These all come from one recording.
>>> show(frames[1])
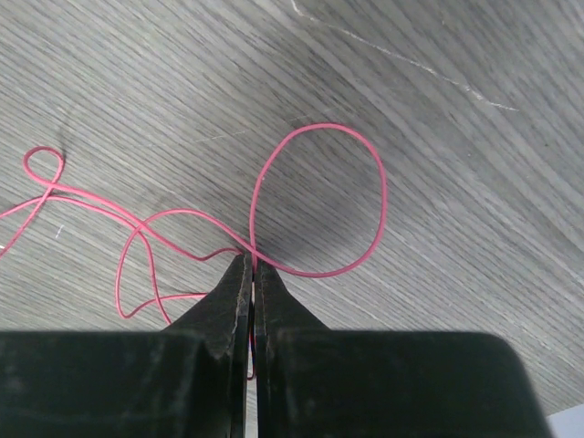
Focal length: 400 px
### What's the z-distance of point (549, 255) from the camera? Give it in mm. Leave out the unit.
154

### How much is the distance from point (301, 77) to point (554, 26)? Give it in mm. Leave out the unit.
66

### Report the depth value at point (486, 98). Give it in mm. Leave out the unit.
118

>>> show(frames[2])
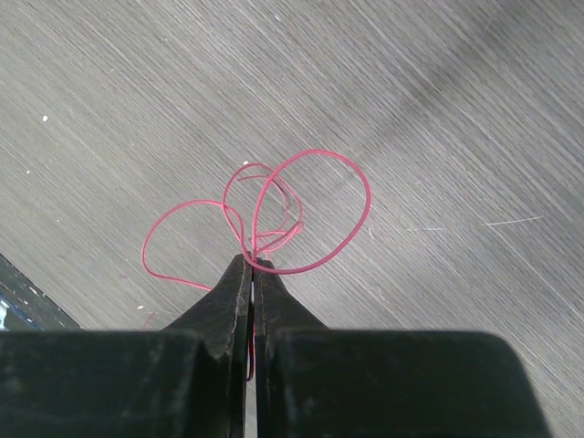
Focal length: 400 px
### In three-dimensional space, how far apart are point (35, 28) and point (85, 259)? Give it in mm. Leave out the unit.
198

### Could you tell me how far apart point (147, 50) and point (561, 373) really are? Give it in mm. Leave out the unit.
348

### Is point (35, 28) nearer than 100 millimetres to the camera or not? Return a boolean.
false

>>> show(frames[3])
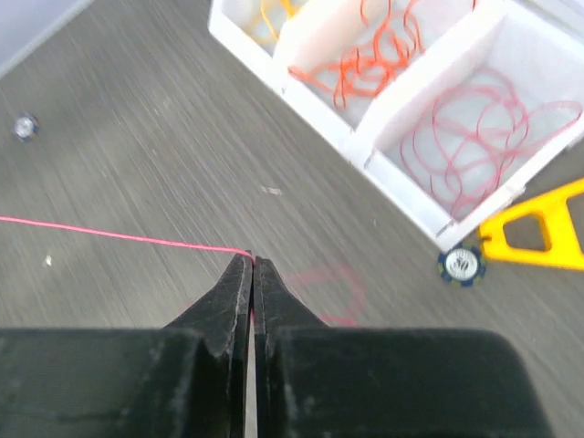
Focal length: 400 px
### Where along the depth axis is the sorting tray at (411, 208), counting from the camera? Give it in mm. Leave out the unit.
359

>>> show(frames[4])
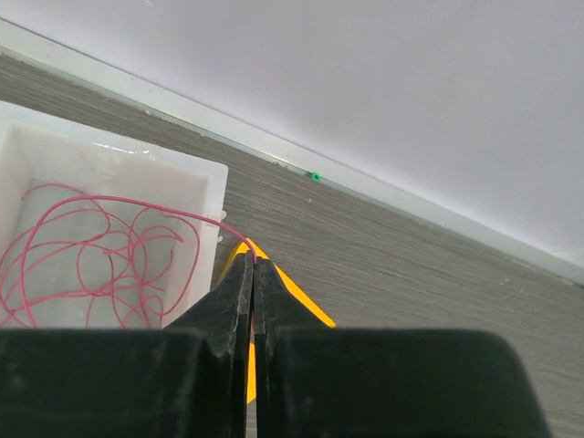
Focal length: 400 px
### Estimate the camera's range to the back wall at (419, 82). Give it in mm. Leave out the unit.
276

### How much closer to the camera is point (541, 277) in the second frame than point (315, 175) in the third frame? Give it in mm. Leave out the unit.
173

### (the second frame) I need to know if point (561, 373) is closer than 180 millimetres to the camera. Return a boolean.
false

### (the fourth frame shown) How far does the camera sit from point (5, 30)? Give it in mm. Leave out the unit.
273

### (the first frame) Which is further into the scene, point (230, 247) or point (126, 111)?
point (230, 247)

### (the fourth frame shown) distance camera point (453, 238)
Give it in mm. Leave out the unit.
406

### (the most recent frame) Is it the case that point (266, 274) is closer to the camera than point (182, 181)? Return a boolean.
true

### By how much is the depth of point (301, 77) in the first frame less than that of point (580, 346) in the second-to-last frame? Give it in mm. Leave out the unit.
228

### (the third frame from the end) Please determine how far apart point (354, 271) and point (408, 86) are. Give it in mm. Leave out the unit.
128

